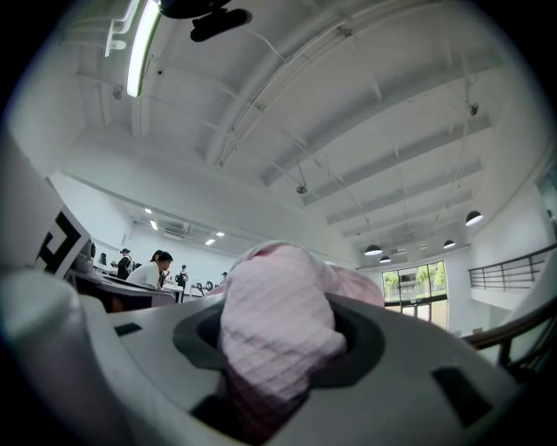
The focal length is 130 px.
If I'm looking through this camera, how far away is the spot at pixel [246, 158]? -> 247 centimeters
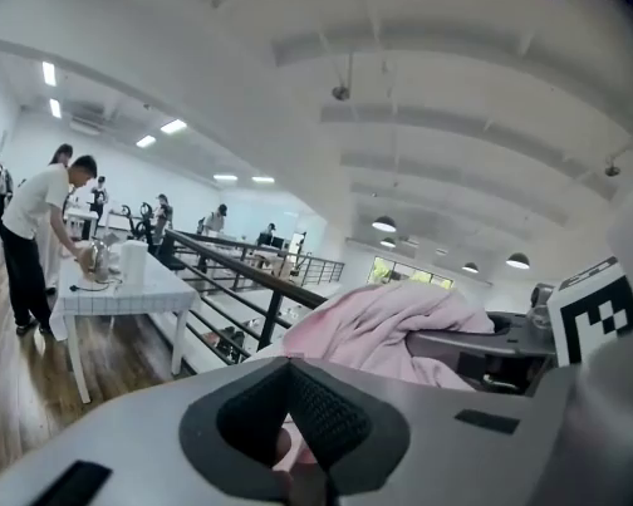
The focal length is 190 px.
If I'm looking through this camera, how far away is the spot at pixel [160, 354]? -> 115 centimeters
